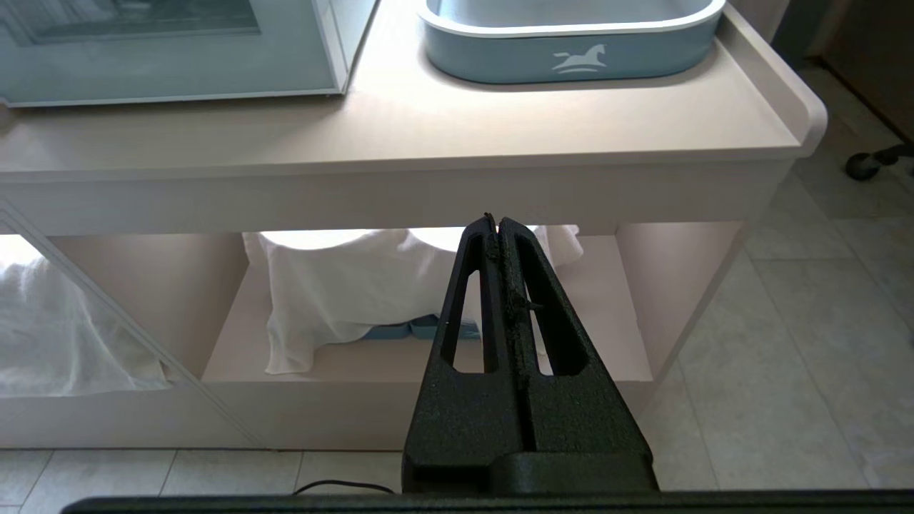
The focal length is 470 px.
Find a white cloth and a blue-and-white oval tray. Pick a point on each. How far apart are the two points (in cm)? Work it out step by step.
White cloth: at (335, 285), depth ~ 76.3 cm
Blue-and-white oval tray: at (570, 49), depth ~ 48.1 cm
Gap in the image plane ~ 41.0 cm
Depth gap = 76.3 - 48.1 = 28.2 cm
Distance = sqrt(gap in the image plane**2 + depth gap**2) = sqrt(41.0**2 + 28.2**2) = 49.8 cm
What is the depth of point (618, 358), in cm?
83.6
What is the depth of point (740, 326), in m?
1.287
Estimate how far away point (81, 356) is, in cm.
83.9
